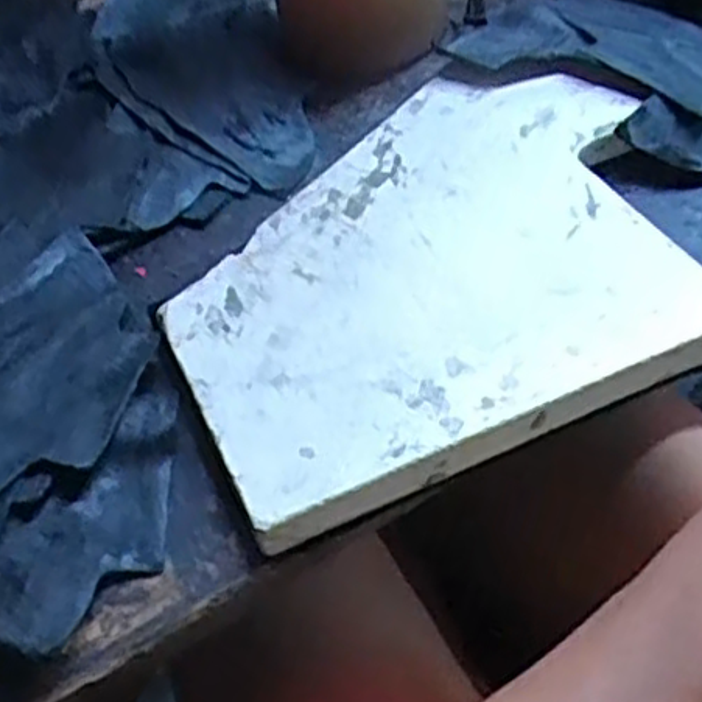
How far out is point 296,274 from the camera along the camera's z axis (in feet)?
1.435

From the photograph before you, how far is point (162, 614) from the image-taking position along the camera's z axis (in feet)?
1.155

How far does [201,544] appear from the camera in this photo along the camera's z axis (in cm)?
37.1

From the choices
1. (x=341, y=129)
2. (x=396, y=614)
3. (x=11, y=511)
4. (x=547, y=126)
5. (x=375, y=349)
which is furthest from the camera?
(x=341, y=129)

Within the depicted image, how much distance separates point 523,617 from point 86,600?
0.706 feet

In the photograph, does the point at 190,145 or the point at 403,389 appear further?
the point at 190,145

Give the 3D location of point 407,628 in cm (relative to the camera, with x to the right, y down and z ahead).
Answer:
(2.5, 12.4, 44.3)

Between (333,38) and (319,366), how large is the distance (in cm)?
25.7

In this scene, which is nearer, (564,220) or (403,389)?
(403,389)

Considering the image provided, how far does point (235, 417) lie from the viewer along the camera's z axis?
0.384 m

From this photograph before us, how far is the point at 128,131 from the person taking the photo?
0.536 metres

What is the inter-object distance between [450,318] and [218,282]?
0.354ft

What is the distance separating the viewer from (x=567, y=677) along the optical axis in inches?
11.03

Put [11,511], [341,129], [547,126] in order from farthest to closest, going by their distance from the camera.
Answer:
1. [341,129]
2. [547,126]
3. [11,511]

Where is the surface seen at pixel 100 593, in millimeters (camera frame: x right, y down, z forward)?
(-91, 88, 357)

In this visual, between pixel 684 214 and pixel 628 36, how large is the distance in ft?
0.399

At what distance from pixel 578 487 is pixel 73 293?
0.252 meters

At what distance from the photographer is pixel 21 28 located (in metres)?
0.635

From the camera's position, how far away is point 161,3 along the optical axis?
64.6 cm

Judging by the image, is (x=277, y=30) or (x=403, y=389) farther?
(x=277, y=30)

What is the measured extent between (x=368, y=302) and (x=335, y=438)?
7.6 centimetres

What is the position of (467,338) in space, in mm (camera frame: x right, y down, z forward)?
(49, -5, 404)

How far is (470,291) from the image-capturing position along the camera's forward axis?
0.426 metres
